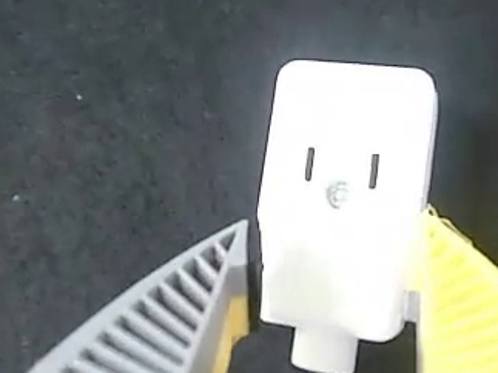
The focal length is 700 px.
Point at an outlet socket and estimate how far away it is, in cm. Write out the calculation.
Location: (343, 157)
Opposite edges: (317, 372), (362, 65)
Span in pixels = sqrt((362 - 317)^2 + (372 - 65)^2) = 310 px
Actual span: about 5.6 cm
Depth = focal length * actual span / span in pixels = 700 * 5.6 / 310 = 12.6 cm
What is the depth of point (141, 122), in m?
0.167
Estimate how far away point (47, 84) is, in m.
0.173
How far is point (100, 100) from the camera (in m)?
0.170
